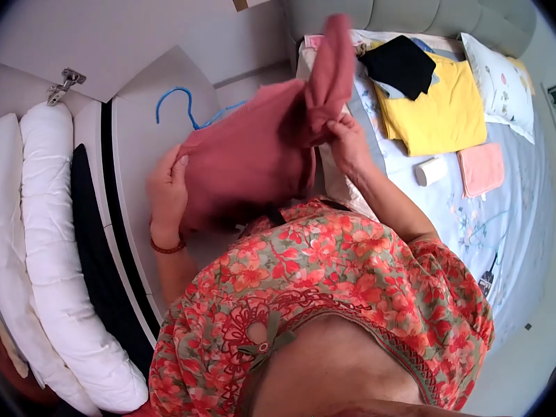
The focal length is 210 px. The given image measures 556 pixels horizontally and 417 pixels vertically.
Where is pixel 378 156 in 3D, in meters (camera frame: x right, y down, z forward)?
(0.318, -0.162, 0.610)

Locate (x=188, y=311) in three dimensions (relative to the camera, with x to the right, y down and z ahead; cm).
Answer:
(-9.7, 11.3, 20.0)

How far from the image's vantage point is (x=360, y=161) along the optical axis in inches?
12.66

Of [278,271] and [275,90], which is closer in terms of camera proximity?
[278,271]

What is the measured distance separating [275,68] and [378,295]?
3.722 ft

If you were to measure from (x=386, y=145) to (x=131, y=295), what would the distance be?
785 millimetres

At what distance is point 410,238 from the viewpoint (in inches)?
12.72

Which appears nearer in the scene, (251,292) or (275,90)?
(251,292)

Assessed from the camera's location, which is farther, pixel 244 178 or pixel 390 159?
pixel 390 159

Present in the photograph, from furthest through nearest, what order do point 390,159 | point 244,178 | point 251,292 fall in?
point 390,159, point 244,178, point 251,292

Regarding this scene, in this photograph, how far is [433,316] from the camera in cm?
14.1

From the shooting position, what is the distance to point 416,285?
17.6 centimetres

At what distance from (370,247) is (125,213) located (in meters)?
0.430

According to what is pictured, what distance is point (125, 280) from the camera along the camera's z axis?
316mm

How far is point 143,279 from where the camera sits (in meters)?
0.358

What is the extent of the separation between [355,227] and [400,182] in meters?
0.508

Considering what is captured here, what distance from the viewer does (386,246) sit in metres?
0.205

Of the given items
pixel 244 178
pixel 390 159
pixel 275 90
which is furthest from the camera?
pixel 390 159

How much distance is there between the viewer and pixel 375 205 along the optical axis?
1.130ft

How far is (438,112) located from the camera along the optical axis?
0.538 m

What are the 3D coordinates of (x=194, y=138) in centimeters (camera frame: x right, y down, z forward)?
(-11.8, -9.9, 27.8)

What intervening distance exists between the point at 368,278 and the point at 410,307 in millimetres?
54

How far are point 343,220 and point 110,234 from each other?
401 mm
